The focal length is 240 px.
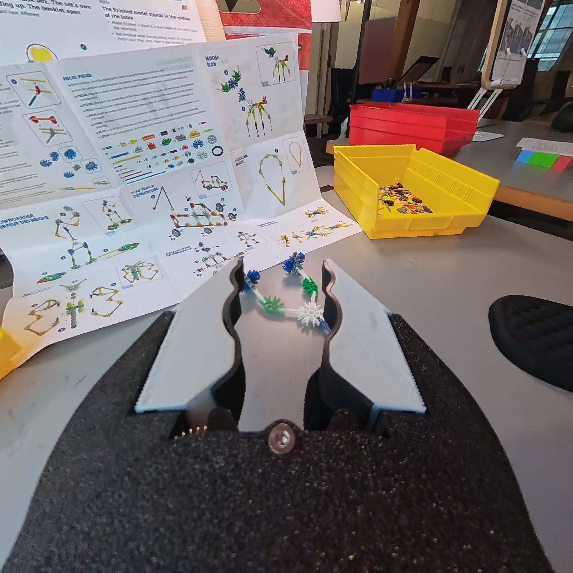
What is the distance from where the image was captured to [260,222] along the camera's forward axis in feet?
1.656

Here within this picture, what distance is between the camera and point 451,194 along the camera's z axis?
49.3 cm

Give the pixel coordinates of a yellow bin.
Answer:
(409, 192)

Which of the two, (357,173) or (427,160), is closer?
(357,173)

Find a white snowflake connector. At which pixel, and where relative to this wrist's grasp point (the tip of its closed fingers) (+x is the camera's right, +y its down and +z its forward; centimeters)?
[310, 313], offset (3.0, 4.9, 15.3)

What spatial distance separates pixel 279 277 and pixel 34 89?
362 millimetres

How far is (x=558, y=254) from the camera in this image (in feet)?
1.378

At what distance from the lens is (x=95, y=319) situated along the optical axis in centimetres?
29.5

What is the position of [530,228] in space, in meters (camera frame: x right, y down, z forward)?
(0.498, -0.118, 0.490)

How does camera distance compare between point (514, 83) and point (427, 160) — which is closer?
point (427, 160)

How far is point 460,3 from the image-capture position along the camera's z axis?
4985mm

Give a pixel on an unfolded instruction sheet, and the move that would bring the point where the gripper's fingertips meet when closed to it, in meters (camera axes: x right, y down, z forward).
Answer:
(139,173), offset (-0.229, -0.162, 0.223)

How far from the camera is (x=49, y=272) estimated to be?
0.365m

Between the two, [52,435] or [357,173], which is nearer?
[52,435]

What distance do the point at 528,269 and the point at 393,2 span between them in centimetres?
641.1

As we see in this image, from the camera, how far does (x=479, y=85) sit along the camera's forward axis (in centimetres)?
347.8

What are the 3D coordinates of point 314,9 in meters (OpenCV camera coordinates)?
(0.060, -0.587, 0.510)

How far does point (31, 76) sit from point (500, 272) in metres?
0.669

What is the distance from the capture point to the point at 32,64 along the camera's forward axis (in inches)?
10.48

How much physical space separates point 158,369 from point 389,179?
2.389 ft
